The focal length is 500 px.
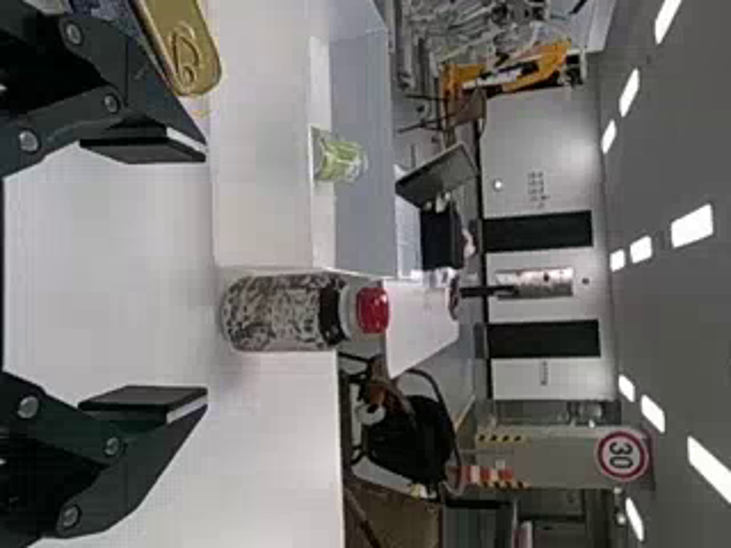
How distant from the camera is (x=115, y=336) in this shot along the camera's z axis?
32.5 cm

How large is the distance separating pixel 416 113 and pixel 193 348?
4828mm

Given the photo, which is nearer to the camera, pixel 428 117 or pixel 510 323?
pixel 428 117

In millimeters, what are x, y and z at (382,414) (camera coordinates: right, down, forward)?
(64, 495, 1752)

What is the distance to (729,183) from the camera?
349.7cm

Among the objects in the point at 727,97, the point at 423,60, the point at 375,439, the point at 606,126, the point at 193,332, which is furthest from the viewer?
the point at 606,126

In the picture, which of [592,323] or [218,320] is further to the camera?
[592,323]

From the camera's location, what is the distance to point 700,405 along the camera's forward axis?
414.2cm

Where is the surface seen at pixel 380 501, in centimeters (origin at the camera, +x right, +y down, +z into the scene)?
(5.4, 77.1, 168.2)

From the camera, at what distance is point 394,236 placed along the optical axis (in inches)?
25.12

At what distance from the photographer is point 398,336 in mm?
1350

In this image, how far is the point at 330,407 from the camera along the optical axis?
2.022 feet

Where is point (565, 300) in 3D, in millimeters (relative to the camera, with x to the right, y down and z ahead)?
(2658, 349, 6349)

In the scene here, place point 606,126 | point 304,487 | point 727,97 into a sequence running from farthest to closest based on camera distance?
point 606,126
point 727,97
point 304,487

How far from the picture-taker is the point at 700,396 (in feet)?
13.571

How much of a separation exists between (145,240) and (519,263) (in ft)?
21.349

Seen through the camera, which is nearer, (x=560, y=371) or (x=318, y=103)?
(x=318, y=103)

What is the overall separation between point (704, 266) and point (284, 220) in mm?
4670

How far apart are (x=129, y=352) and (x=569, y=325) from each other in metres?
6.667

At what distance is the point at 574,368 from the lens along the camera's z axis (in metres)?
6.272

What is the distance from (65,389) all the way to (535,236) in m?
6.631

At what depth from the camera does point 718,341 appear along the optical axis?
12.393 ft

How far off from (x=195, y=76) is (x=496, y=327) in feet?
21.649
